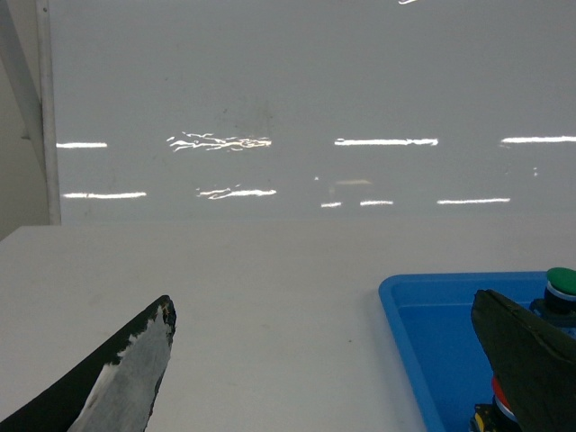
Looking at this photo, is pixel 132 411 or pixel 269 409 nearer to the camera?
pixel 132 411

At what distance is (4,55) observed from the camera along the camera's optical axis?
22.80 inches

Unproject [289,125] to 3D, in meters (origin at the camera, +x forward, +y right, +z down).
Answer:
(0.620, -0.013, -0.171)

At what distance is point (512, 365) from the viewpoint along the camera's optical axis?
3.40 inches

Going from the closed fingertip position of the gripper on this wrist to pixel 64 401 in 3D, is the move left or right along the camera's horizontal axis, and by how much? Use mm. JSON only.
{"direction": "left", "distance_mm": 49}

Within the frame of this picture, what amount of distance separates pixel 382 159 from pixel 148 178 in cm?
40.6

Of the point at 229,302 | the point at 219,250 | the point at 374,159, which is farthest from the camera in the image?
the point at 374,159

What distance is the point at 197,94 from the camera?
0.60 meters

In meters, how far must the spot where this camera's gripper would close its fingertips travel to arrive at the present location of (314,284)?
0.38

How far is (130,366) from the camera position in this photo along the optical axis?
7.6cm

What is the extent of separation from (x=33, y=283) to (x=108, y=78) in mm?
345

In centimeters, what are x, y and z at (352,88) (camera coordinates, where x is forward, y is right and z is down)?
(61.1, 9.3, -23.1)

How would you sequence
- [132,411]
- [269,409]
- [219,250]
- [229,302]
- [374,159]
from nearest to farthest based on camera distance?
1. [132,411]
2. [269,409]
3. [229,302]
4. [219,250]
5. [374,159]

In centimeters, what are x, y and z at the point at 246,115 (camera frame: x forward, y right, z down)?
(61.5, -8.6, -18.7)

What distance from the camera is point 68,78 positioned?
0.60 m

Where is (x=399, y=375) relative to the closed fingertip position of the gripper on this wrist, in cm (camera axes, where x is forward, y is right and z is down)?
(24.4, 8.8, 12.0)

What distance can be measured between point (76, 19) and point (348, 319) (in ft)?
2.07

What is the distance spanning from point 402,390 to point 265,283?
8.37 inches

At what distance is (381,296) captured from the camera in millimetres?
397

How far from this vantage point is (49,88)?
59.9cm

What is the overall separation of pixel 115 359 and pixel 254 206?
57.3cm

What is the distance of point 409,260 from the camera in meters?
0.52

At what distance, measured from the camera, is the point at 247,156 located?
24.66 inches

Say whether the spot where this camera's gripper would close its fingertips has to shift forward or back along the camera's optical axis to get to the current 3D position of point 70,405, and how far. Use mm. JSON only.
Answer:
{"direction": "back", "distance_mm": 38}

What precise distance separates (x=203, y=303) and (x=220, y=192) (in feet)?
0.81

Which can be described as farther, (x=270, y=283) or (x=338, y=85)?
(x=338, y=85)
